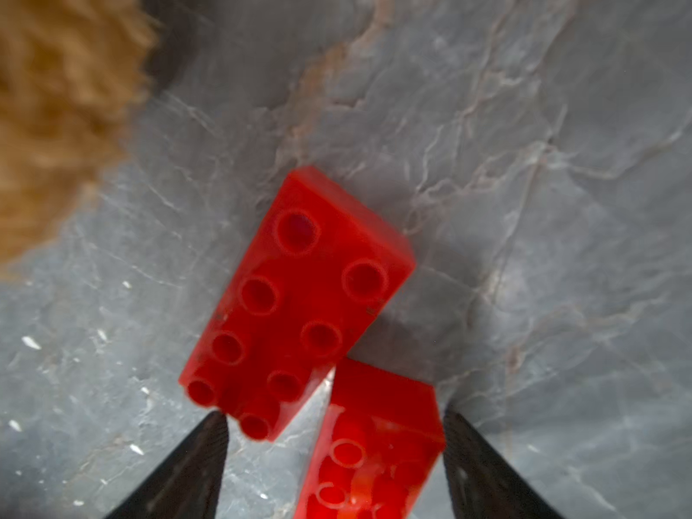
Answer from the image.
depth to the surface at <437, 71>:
6 centimeters
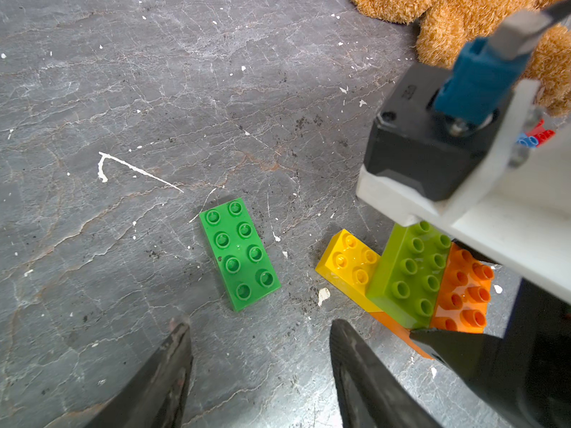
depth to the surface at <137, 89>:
20 centimeters
